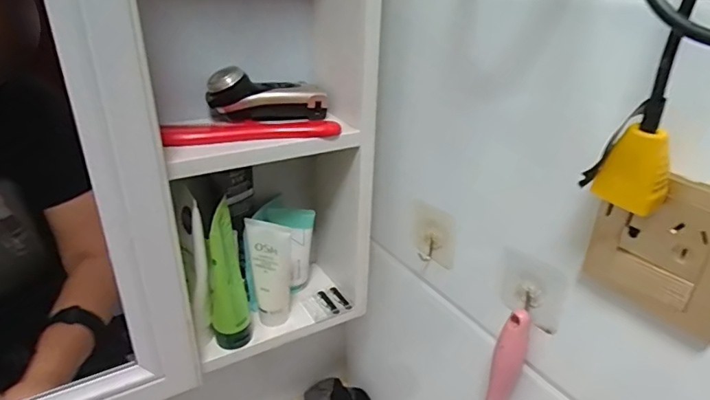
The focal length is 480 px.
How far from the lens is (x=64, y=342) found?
2.051 ft

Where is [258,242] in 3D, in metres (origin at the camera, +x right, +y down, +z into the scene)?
(-0.097, 0.042, 0.479)

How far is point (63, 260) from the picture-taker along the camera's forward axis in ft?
2.32

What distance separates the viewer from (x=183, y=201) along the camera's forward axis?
1.453 ft

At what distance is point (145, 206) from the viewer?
359mm

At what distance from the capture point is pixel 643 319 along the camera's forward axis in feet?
1.03

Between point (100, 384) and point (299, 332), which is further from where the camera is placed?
point (299, 332)

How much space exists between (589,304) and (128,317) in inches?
14.40

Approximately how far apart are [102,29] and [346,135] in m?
0.21

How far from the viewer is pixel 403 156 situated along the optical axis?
0.50 meters

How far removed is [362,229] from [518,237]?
0.17m

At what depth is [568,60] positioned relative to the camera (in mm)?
329

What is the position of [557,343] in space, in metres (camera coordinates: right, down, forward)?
(0.163, 0.115, 0.383)

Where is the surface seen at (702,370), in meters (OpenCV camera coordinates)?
(0.212, 0.104, 0.292)

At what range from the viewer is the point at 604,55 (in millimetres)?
316

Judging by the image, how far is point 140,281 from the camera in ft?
1.27

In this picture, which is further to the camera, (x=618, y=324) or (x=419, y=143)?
(x=419, y=143)

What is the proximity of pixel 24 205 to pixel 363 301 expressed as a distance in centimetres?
49.0

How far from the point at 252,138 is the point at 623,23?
11.52 inches

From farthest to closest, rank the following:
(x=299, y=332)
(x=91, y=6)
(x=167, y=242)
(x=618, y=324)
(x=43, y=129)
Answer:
(x=43, y=129) → (x=299, y=332) → (x=167, y=242) → (x=618, y=324) → (x=91, y=6)

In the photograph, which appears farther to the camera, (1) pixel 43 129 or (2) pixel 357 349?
(2) pixel 357 349

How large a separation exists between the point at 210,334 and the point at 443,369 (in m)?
0.43

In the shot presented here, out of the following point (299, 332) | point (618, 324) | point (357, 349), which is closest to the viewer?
point (618, 324)
